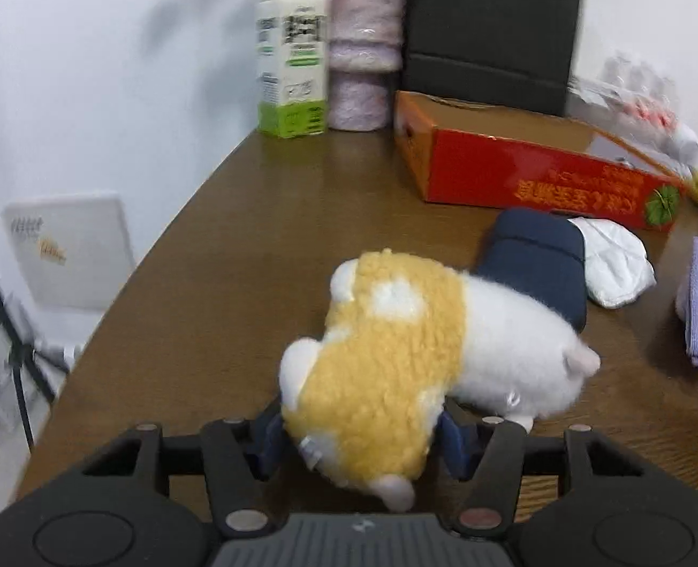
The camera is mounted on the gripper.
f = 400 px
Between the spot at column 509, row 53 and the spot at column 282, row 494, the lens is nearest to the spot at column 282, row 494.
The z-distance from the camera to the spot at column 261, row 134 is twenty-one inches.
Of the pair the spot at column 154, row 450 and the spot at column 601, row 353, the one farther out is the spot at column 601, row 353.
The range from the camera to the spot at column 614, row 178 is thirteen inches.
The spot at column 178, row 178 appears at a camera distance of twenty-nine inches.
In the real scene, the spot at column 154, row 450 and the spot at column 601, row 353 are separated by nine inches, point to point.
